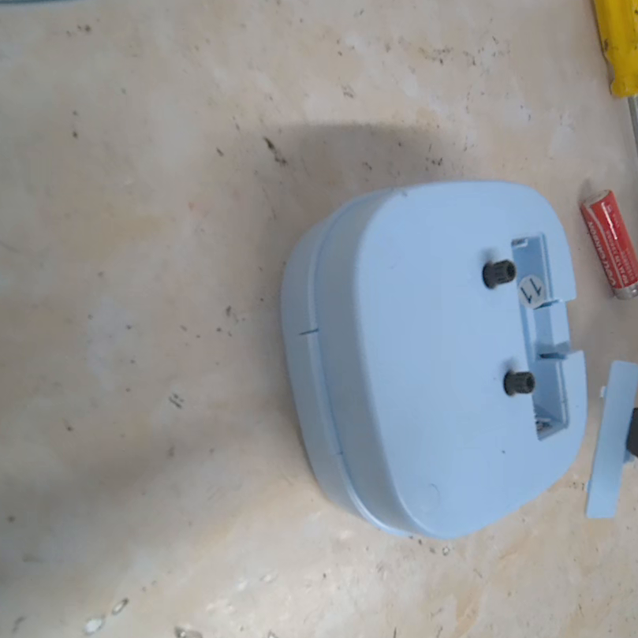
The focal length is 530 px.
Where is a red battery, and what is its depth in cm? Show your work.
Location: (599, 210)
Edge pixels: (595, 198), (633, 296)
Size in the image = √((633 − 595)² + (296 − 198)²) = 105 px
Real size ≈ 4.7 cm
Depth = focal length × real size ÷ size in the image = 530 × 4.7 ÷ 105 = 23.7 cm
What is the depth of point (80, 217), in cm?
11.9
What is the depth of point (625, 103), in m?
0.260
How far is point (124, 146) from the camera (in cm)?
12.4
